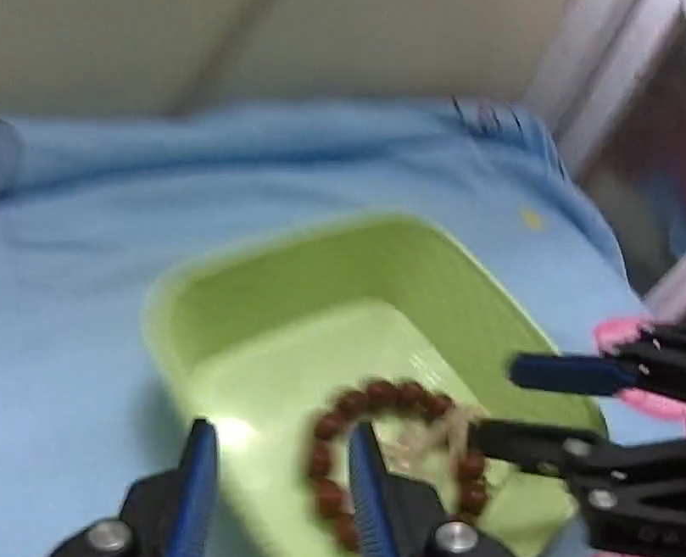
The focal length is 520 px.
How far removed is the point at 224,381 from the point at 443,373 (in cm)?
11.8

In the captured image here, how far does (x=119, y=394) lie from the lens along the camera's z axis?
21.9cm

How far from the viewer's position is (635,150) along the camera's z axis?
50.4cm

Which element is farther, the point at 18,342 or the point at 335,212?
the point at 335,212

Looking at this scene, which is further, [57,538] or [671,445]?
[57,538]

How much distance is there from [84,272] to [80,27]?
14.5cm

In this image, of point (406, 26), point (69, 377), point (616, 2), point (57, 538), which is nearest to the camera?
point (57, 538)

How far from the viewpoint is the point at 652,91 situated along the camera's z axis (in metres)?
0.464

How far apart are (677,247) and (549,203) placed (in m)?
0.180

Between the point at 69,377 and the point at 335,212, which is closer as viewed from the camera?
the point at 69,377

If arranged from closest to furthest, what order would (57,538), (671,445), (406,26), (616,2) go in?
(671,445) < (57,538) < (406,26) < (616,2)

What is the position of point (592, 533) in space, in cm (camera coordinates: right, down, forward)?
(7.5, 7.1, 12.7)

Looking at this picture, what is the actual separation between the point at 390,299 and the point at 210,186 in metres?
0.130

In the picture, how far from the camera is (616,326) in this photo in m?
0.379

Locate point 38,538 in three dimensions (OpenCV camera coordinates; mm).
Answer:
(-118, 102, 162)

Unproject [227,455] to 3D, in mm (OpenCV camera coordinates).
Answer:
(-49, 77, 214)

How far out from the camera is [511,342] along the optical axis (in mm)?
258

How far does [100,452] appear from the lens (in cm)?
19.8

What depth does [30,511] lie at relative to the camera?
0.553 ft

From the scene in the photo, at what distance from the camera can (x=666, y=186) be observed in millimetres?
485

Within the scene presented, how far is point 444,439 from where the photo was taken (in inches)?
9.46

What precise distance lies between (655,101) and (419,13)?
283 millimetres

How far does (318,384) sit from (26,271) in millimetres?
166
